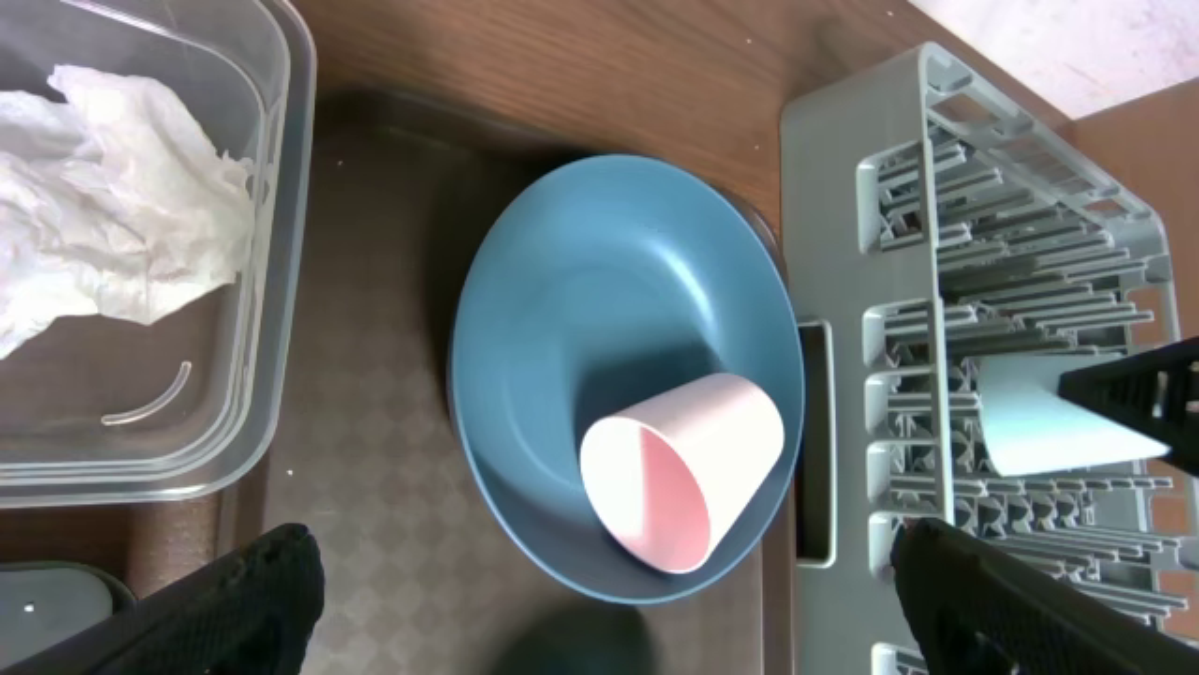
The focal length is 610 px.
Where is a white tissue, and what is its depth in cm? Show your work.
Location: (126, 207)
Opposite edges: (127, 77), (127, 317)
Size in the image = 317 - 77 = 240 px
True size ≈ 6.5 cm
Distance from the camera = focal length × true size / size in the image = 610 × 6.5 / 240 = 16.5 cm
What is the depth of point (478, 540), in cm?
26.9
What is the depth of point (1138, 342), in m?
0.618
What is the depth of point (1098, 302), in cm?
51.9
